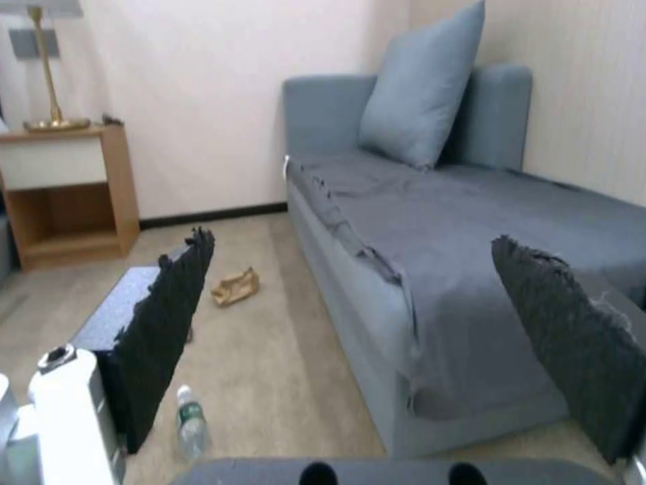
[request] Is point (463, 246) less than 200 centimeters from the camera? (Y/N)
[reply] Y
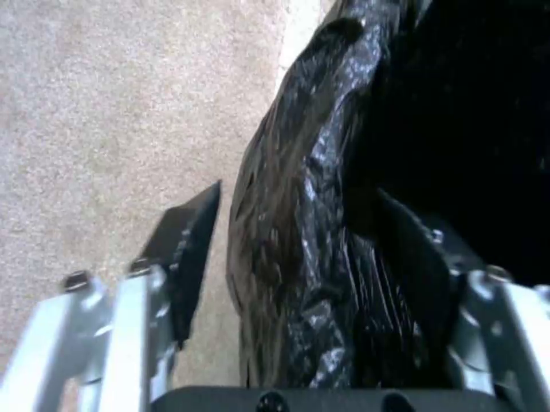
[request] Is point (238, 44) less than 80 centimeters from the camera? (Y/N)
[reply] Y
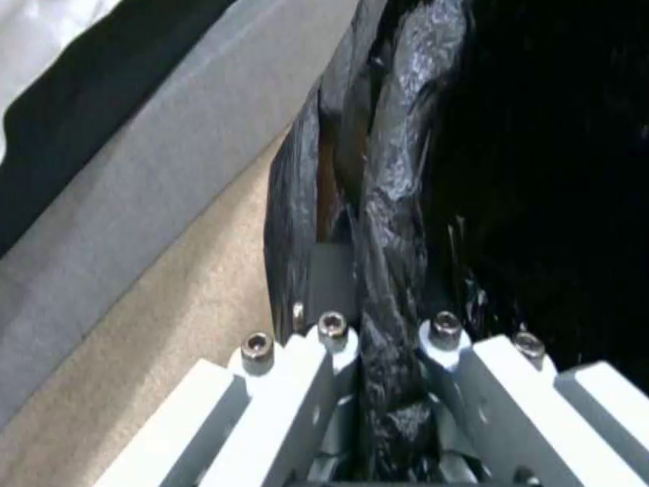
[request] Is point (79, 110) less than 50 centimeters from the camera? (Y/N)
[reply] Y
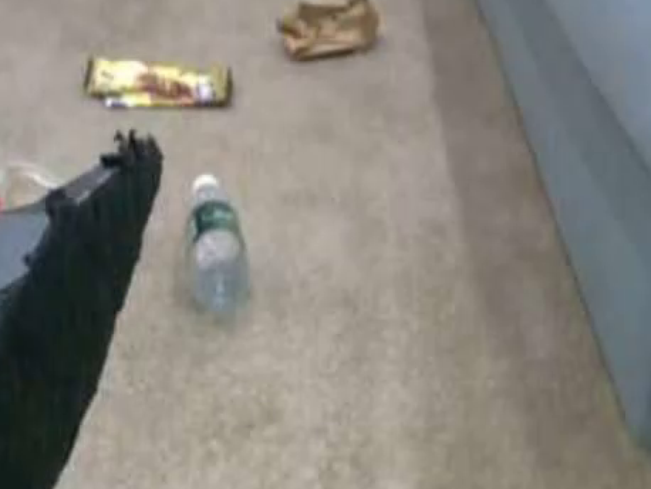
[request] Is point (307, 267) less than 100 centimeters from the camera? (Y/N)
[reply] Y
